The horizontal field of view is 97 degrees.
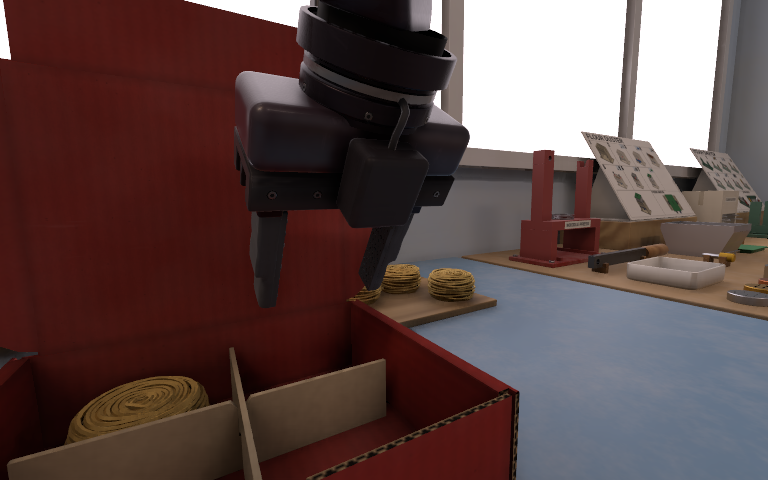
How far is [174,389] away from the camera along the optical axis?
20.5 centimetres

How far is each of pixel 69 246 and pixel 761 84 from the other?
2.55m

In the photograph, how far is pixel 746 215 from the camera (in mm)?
1372

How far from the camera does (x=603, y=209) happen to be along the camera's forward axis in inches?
41.72

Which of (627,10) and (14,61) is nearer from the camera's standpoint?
(14,61)

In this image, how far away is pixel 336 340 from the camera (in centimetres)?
29.3

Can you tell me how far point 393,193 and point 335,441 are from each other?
15.7 centimetres

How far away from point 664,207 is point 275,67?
4.060 feet

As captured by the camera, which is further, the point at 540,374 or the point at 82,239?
the point at 540,374

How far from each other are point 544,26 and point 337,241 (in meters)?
1.03

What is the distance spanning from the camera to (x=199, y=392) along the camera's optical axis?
203mm

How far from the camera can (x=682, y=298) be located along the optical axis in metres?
0.50

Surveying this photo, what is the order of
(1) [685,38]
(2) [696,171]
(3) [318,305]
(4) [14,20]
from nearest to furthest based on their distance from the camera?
(4) [14,20] → (3) [318,305] → (1) [685,38] → (2) [696,171]

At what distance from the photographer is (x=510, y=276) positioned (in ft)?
2.13

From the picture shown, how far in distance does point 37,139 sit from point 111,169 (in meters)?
0.04

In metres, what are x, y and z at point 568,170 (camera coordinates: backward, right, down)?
(-1.027, 0.558, -0.210)

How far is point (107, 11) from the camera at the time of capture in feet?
0.65

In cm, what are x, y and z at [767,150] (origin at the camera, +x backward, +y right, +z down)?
(-161.7, 182.6, -42.6)

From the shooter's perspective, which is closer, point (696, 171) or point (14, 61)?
point (14, 61)

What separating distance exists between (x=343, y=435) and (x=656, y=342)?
0.33 m

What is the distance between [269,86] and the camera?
0.468ft

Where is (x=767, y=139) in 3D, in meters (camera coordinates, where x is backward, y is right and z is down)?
(-1.615, 1.823, -0.478)

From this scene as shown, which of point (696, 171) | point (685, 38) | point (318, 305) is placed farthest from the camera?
point (696, 171)
